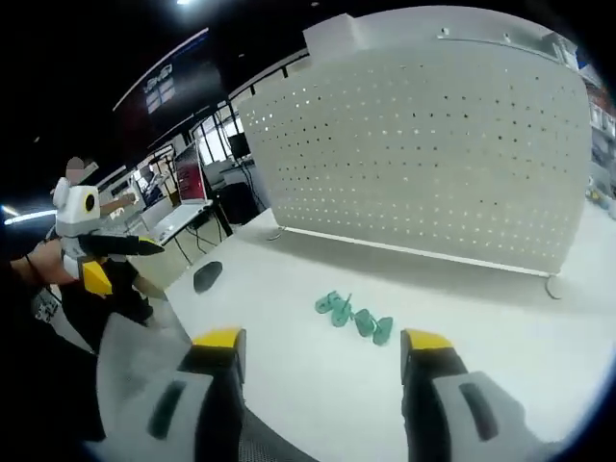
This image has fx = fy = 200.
Operator: quick q: the spot at pixel x=245, y=217 farther from cam than the plate at x=433, y=154? Return JSON.
Robot: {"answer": true}
Operator: quick q: the hooks at x=365, y=323 farther from cam than the spot at pixel x=294, y=227? Return JSON.
Robot: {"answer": false}
Operator: quick q: the spot at pixel x=230, y=317 farther from cam than the spot at pixel x=280, y=380? Return JSON.
Robot: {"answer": true}
Operator: quick q: the spot at pixel x=426, y=132 farther from cam than the spot at pixel x=295, y=198? Return JSON.
Robot: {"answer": false}
